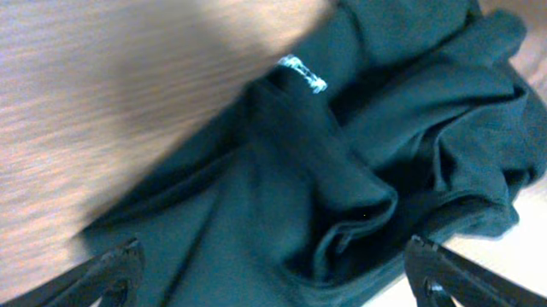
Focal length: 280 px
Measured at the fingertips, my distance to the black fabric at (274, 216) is 0.10 metres.
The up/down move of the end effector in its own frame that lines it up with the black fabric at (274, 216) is 0.05 metres down.
